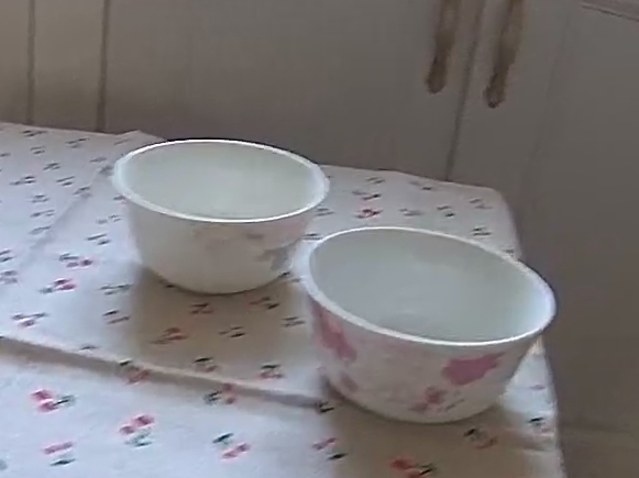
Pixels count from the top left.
I'm about to grab the white bowl seen at (213,228). How wide is it (m)? Roughly is fine. Digits only. 0.09
